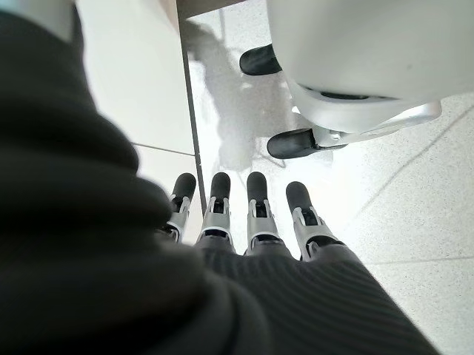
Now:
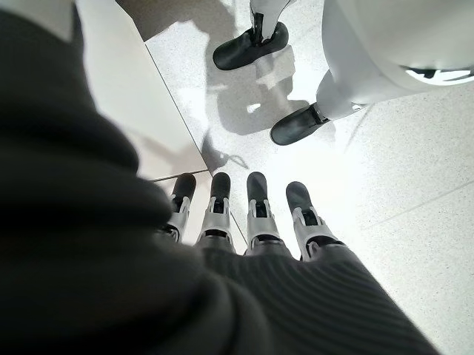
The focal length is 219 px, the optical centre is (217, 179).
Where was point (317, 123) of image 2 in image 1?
[312, 147]
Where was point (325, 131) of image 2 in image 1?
[322, 156]
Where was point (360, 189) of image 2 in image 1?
[334, 225]
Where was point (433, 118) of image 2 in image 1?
[433, 181]
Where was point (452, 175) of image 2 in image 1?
[432, 244]
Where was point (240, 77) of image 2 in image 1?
[258, 80]
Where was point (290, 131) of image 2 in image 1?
[286, 146]
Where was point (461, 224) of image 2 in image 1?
[424, 295]
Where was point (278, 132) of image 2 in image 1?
[274, 144]
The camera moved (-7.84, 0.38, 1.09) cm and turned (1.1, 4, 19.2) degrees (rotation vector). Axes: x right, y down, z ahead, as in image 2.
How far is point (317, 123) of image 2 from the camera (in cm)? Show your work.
In image 1: (312, 147)
Lens distortion: small
With the camera's turn undone = (312, 147) rotated by (-1.1, -4, -19.2) degrees = (280, 126)
Parallax in x = 280 - 317 = -37 px
Pixels from centre = 280 - 217 = 63 px
Depth = (focal length × move right - pixels from centre × move ahead) / parallax = (219 × (-7.84) - 63 × 1.09) / (-37) = (-1716.96 - 68.67) / (-37) = -1785.63 / (-37) = 48.3 cm
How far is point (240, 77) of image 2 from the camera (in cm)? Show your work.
In image 1: (258, 80)
Lens distortion: small
With the camera's turn undone = (258, 80) rotated by (-1.1, -4, -19.2) degrees = (209, 80)
Parallax in x = 209 - 240 = -31 px
Pixels from centre = 209 - 217 = -8 px
Depth = (focal length × move right - pixels from centre × move ahead) / parallax = (219 × (-7.84) - (-8) × 1.09) / (-31) = (-1716.96 - (-8.72)) / (-31) = -1708.24 / (-31) = 55.1 cm
